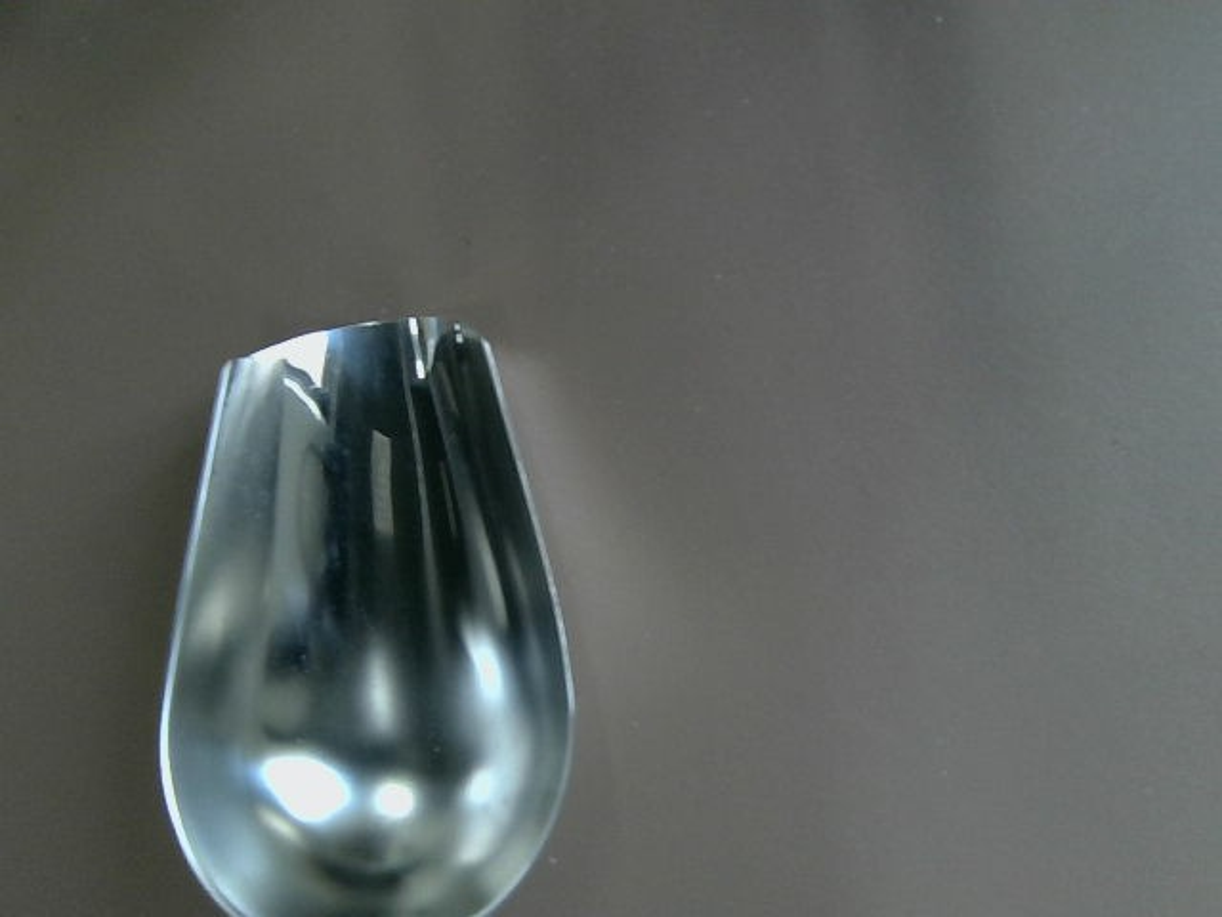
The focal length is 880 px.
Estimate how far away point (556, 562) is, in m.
0.232
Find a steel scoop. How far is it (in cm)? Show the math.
Position in the image: (367, 715)
Endpoints: (178, 618), (558, 618)
Apparent size = 558 − 178 = 380 px
Physical size ≈ 9.7 cm
Distance from the camera = focal length × physical size / apparent size = 880 × 9.7 / 380 = 22.5 cm
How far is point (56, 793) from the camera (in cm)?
25.5
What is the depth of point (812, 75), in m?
0.223
